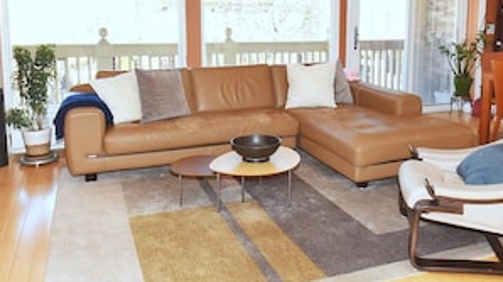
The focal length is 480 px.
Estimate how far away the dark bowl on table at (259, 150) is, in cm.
321.6
